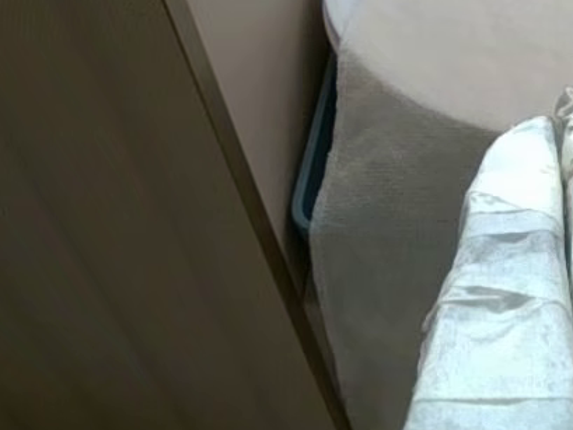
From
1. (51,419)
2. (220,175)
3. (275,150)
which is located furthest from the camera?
(51,419)

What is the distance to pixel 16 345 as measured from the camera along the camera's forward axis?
445mm

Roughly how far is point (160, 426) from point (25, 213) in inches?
6.29

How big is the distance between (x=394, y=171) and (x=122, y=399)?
0.633ft

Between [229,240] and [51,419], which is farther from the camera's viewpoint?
[51,419]

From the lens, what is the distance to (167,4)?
28.4cm

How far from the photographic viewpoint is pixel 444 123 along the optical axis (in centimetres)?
35.2

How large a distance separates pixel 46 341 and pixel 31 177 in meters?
0.110

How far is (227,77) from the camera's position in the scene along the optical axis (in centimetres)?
32.2

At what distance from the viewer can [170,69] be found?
11.88 inches

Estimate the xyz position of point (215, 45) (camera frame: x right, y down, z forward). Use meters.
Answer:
(-0.022, -0.056, 0.312)

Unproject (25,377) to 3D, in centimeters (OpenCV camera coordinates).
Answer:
(-11.9, 7.7, 46.6)

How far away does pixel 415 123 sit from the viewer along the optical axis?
14.14 inches

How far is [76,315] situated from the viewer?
1.374 ft

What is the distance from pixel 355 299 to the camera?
1.291 feet

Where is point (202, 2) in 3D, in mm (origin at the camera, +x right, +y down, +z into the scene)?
(-26, -69, 302)

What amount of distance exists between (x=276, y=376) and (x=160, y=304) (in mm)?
67

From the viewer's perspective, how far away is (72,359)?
1.471 ft

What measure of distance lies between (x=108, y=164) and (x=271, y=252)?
70 mm

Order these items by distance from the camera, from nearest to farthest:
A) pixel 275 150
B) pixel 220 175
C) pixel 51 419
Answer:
1. pixel 220 175
2. pixel 275 150
3. pixel 51 419

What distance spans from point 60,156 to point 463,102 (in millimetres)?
149

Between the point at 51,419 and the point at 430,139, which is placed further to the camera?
the point at 51,419
